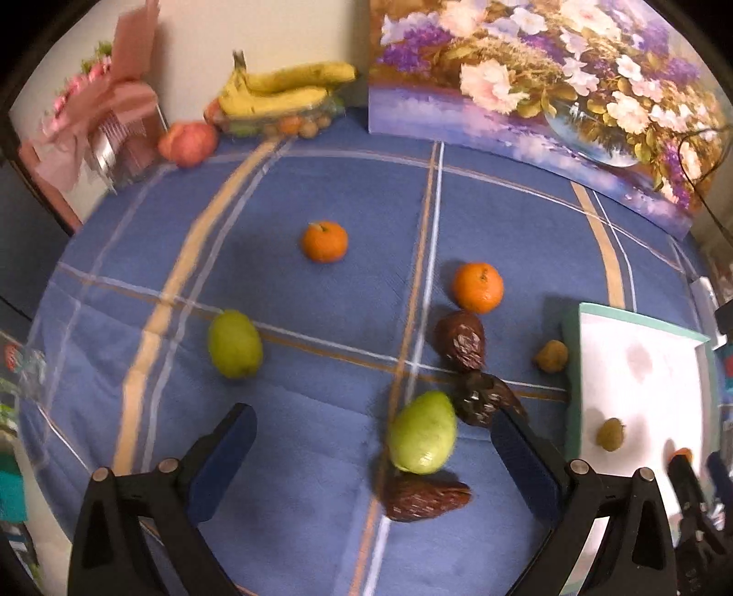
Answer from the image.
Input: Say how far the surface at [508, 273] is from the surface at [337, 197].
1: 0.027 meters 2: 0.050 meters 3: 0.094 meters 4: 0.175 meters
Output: 4
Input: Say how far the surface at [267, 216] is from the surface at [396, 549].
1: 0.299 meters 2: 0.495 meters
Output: 1
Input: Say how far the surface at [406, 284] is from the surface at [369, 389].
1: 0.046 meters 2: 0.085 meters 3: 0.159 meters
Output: 2
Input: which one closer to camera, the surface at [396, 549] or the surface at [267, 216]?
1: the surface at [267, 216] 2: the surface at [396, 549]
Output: 2
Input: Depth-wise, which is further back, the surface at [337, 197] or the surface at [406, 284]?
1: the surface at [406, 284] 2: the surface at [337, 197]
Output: 2
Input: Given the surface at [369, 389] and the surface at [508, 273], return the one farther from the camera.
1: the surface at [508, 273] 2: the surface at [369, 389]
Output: 1
